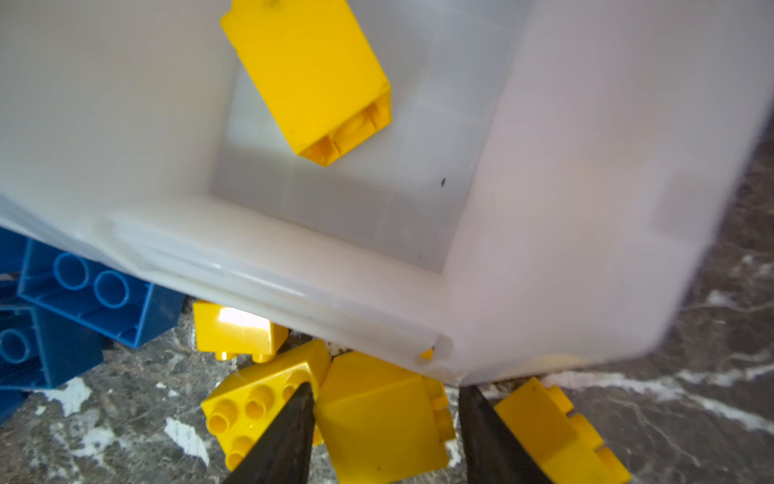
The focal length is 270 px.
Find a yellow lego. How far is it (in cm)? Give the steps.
Position in the image: (377, 418)
Edges: (320, 431), (446, 397)
Size in the image = √((446 - 320)² + (431 - 397)²) = 131 px
Actual size ≈ 4.4 cm
Distance from the camera = focal length · actual size / size in the image = 270 · 4.4 / 131 = 9.1 cm
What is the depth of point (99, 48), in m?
0.060
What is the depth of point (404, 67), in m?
0.101
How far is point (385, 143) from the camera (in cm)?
10.5
